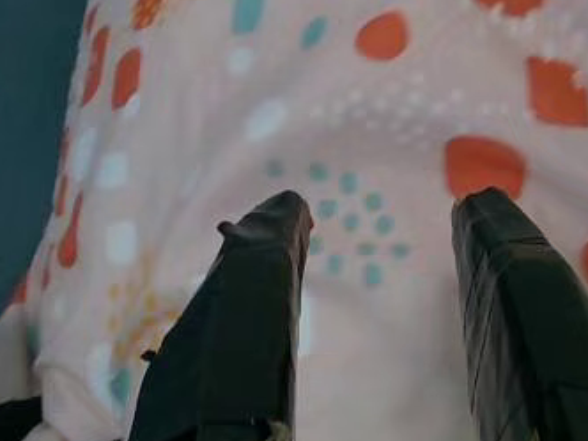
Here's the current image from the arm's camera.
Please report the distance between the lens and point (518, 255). Roughly 8.5 cm
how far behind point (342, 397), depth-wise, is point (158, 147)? Roughly 6.5 cm
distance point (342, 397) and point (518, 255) Roughly 16.2 cm
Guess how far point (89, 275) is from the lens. Roughly 31.3 cm
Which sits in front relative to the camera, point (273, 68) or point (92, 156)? Point (273, 68)
